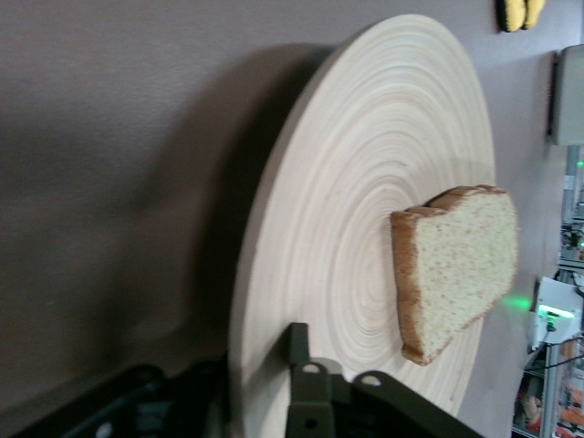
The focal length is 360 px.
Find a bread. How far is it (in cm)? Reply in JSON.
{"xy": [454, 244], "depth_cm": 26.6}
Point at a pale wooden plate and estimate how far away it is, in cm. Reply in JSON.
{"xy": [388, 128], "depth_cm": 20.4}
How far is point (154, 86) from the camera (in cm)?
12.4
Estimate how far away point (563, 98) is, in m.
0.897
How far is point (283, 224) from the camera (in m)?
0.129
